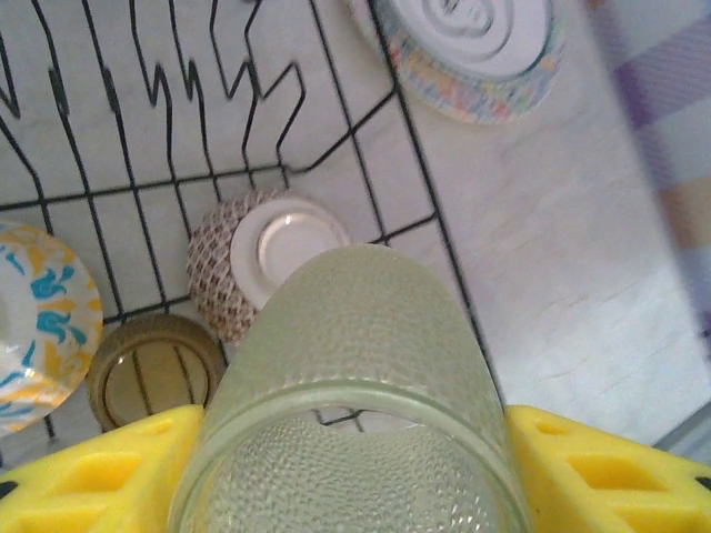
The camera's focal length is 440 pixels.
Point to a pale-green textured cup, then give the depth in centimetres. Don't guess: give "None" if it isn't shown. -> (356,366), 6.5cm
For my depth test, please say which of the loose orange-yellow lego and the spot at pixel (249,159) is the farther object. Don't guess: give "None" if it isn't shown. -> None
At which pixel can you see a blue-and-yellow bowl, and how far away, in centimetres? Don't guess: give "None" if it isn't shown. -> (32,322), 20.6cm
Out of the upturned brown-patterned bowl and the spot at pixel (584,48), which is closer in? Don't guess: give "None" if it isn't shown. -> the upturned brown-patterned bowl
